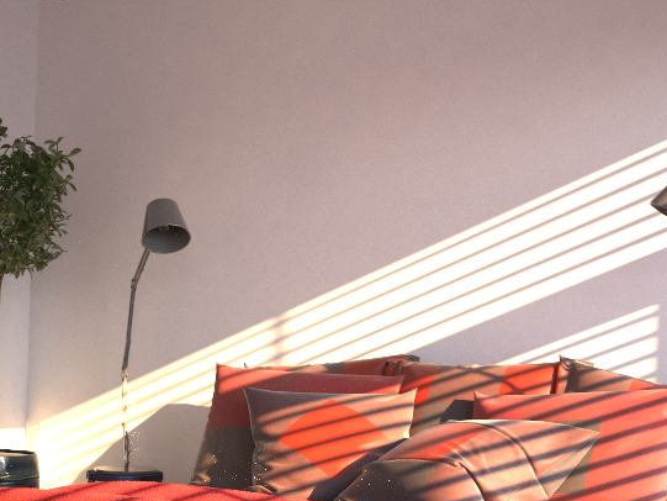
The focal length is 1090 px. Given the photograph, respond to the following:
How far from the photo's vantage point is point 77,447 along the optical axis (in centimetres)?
519

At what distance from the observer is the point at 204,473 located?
3.83 m

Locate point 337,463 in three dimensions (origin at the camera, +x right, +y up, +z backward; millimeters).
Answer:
(13, -689, -3497)

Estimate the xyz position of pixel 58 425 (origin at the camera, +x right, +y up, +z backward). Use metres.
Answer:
(-1.35, -0.85, -5.26)

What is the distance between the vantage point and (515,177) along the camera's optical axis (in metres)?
4.21

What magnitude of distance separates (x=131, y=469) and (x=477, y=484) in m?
2.06

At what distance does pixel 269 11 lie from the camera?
487 centimetres

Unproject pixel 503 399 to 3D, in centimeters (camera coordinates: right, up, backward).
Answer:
(57, -49, -363)

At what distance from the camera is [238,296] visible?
4798 mm

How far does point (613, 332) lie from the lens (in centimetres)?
395

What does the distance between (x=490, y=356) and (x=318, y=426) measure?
2.84 feet

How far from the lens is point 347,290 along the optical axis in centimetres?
452

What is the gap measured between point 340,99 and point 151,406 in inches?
64.4

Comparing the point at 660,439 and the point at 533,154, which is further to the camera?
the point at 533,154

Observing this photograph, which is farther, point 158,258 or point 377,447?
point 158,258

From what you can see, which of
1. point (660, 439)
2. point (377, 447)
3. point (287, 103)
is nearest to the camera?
point (660, 439)

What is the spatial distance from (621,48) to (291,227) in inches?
58.8

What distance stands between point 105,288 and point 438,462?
2.56 meters

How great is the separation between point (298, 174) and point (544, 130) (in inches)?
42.3

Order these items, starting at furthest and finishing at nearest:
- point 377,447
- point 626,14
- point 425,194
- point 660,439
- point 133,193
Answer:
point 133,193 → point 425,194 → point 626,14 → point 377,447 → point 660,439

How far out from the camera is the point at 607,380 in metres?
3.67

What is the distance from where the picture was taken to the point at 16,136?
17.8ft
